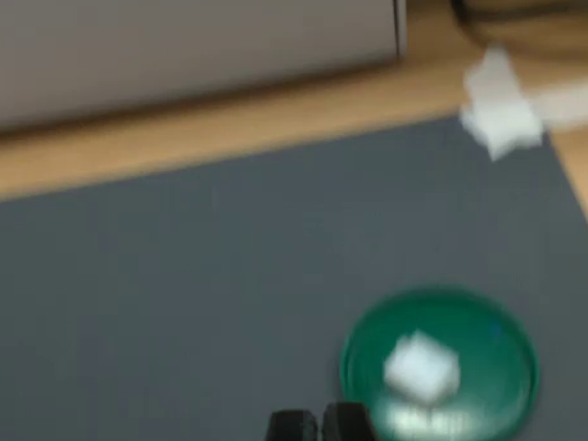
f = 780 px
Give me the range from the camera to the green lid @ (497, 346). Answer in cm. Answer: about 34 cm
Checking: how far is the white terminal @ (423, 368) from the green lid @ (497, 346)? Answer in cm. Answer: about 4 cm
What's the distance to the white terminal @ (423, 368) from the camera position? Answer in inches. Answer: about 13 in
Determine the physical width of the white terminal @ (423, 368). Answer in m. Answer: about 0.03 m
